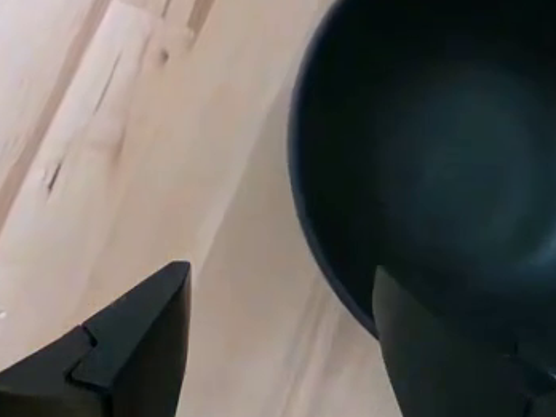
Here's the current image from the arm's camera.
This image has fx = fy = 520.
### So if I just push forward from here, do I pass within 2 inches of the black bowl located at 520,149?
No.

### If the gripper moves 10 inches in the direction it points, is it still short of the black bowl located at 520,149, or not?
No.

